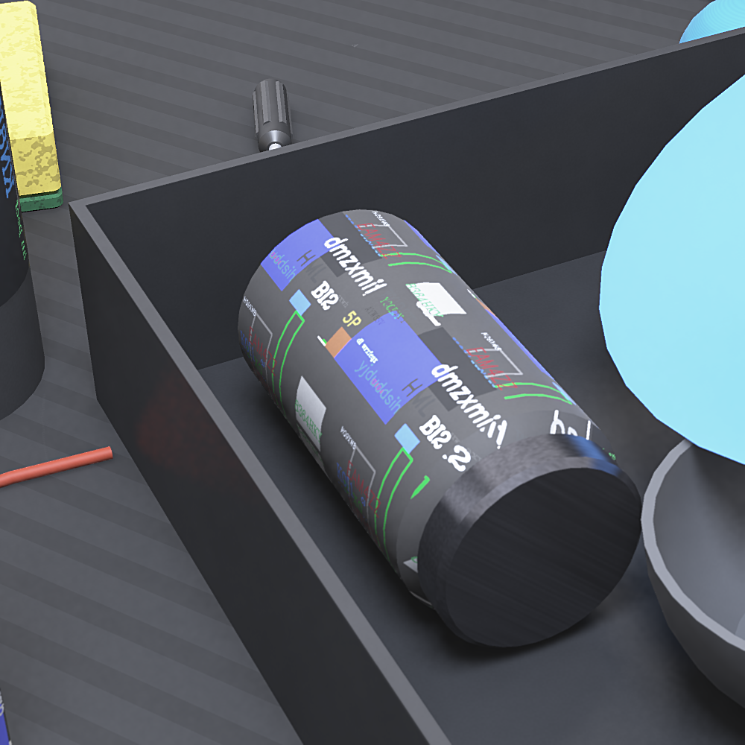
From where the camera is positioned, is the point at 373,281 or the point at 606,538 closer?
the point at 606,538

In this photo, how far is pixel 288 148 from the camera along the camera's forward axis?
0.649 m

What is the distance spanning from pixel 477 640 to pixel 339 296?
0.109m

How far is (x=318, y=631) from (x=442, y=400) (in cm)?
8.2

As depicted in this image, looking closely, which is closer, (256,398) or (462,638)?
(462,638)

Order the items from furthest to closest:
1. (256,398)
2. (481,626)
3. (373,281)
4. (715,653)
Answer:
(256,398), (373,281), (481,626), (715,653)

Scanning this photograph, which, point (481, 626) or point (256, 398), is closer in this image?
point (481, 626)

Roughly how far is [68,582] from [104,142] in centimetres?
25.7

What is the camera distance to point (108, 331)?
0.626 metres

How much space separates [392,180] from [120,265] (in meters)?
0.112

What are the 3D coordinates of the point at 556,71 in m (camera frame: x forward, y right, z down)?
(0.841, 0.075, -0.123)

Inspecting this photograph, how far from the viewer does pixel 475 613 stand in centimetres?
54.5

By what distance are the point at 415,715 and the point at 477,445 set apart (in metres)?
0.107

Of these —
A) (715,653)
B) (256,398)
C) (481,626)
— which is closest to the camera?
(715,653)

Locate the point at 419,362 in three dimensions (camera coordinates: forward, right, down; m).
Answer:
(0.563, 0.013, -0.003)

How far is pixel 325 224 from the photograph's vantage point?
0.620 metres

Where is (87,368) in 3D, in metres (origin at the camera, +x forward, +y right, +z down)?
(0.686, -0.095, -0.001)

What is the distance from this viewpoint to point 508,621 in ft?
1.813

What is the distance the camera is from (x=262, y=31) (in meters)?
0.879

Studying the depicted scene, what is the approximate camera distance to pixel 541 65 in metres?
0.845

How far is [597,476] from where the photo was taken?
53.7 centimetres

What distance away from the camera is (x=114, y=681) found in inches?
22.31

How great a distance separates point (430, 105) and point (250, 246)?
185 millimetres
